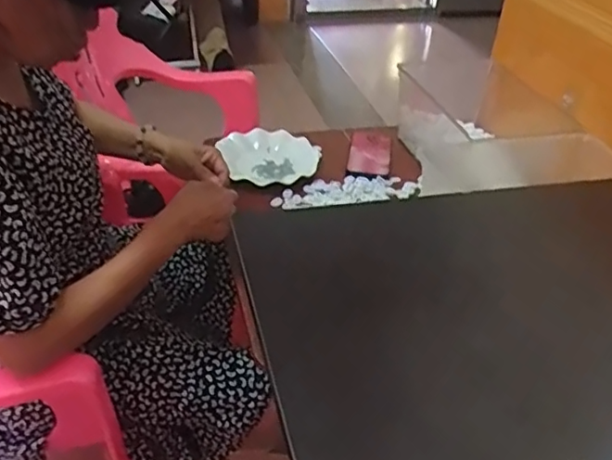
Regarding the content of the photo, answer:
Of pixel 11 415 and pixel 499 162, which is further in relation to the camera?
pixel 499 162

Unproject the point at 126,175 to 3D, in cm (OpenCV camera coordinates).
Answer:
(-35.6, -10.8, 120.1)

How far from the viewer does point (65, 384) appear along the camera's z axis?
0.768m

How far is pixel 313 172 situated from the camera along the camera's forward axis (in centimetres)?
109.1

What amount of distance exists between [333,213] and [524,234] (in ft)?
0.783

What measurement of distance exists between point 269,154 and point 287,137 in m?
0.055

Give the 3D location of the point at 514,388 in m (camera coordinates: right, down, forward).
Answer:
(0.248, 0.188, 0.721)

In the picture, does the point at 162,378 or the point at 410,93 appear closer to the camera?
the point at 162,378

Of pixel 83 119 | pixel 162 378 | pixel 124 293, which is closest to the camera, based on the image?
pixel 124 293

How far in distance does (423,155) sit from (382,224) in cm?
31.9

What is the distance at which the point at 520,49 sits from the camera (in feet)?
3.611

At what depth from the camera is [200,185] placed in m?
0.842

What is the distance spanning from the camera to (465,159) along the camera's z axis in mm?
936

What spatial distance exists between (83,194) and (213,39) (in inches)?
85.82

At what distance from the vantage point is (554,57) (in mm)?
1027

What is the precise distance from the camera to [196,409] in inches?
34.84

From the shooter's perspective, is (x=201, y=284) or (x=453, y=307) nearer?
(x=453, y=307)

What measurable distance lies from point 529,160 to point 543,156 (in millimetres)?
22

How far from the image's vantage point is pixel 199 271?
1.113 meters

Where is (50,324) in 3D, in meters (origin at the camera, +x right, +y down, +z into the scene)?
(-0.296, 0.109, 0.702)

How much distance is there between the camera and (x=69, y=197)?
78.9cm

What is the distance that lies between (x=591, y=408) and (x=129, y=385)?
610 mm

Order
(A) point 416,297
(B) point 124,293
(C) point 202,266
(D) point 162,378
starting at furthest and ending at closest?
(C) point 202,266 > (D) point 162,378 > (B) point 124,293 > (A) point 416,297
